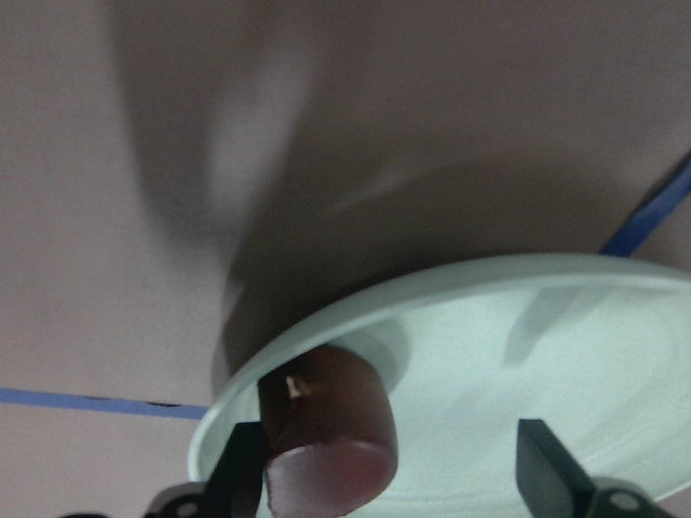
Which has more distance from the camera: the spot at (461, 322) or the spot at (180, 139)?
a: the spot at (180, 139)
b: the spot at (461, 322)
b
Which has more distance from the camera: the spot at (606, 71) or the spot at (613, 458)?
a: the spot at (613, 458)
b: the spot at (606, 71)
a
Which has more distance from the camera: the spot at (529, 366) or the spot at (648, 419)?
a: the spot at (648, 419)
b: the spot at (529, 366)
a
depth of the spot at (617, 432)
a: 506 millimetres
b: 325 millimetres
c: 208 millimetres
c
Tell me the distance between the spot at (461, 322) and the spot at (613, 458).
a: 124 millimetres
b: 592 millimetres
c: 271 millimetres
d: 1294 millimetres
a
